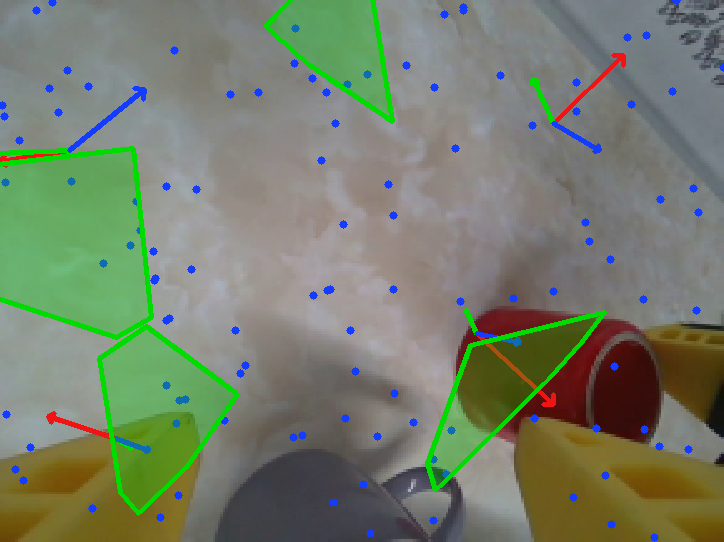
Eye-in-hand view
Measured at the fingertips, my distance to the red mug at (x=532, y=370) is 18.0 cm.
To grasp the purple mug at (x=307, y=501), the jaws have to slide left.
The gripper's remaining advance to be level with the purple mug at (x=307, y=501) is 5.9 cm.
